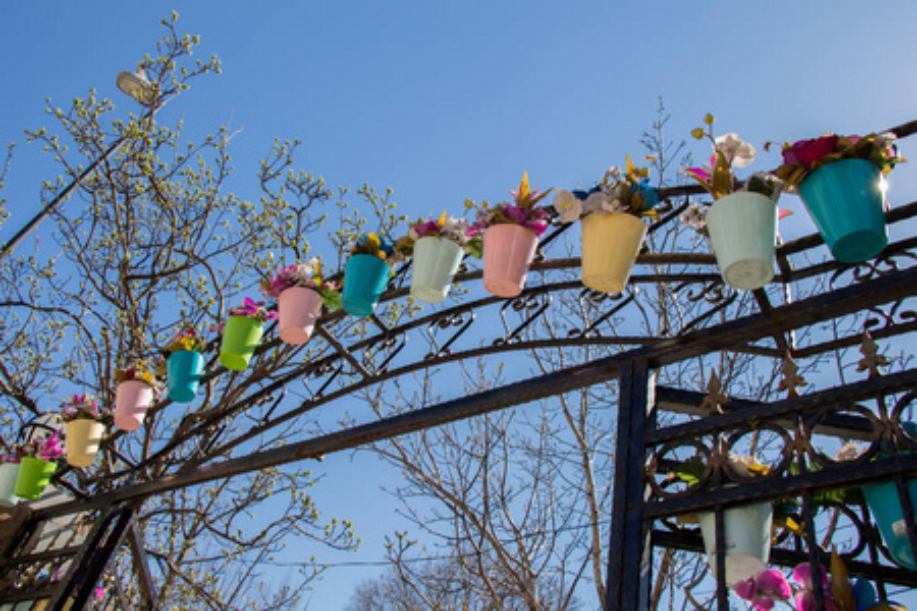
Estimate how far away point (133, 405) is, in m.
2.998
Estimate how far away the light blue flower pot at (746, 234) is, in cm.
166.3
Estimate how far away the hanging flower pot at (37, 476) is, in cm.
320.9
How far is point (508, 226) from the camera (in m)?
2.061
